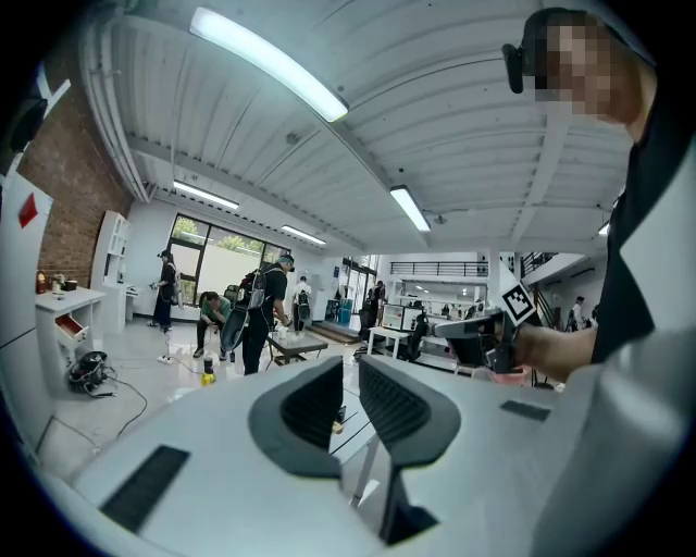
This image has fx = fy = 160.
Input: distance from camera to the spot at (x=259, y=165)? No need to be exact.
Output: 6 ft.
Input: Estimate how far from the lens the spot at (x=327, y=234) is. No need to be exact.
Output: 13 ft.
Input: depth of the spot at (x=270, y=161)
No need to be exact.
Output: 6 ft.
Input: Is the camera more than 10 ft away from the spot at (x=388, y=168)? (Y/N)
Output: N.
